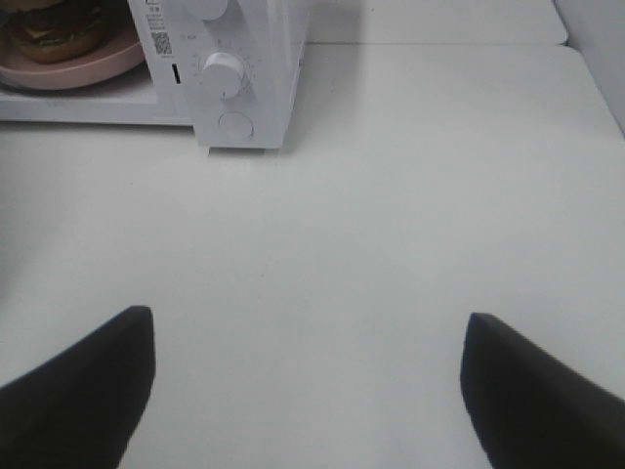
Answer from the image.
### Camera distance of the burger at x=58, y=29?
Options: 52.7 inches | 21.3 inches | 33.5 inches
21.3 inches

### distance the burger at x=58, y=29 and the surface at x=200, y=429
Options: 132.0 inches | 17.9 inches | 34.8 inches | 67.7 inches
17.9 inches

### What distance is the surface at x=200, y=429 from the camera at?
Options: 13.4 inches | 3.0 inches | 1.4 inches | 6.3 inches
13.4 inches

